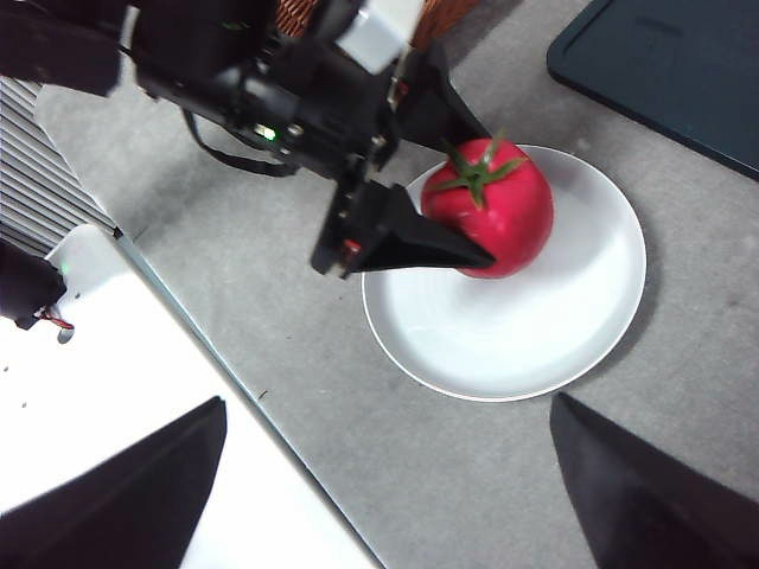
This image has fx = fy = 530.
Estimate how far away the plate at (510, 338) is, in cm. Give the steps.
Actual size ≈ 17.9 cm
Opposite edges: (411, 376), (625, 200)
Size in the image = √((625 - 411)² + (376 - 200)²) = 277 px
Distance = focal length × actual size / size in the image = 530 × 17.9 / 277 = 34.2 cm
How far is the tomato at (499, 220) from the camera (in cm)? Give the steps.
Actual size ≈ 7.9 cm
Opposite edges: (453, 148), (527, 263)
Size in the image = √((527 - 453)² + (263 - 148)²) = 137 px
Distance = focal length × actual size / size in the image = 530 × 7.9 / 137 = 30.6 cm
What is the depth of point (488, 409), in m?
0.340
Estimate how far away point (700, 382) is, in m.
0.305
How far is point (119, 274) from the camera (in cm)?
50.0
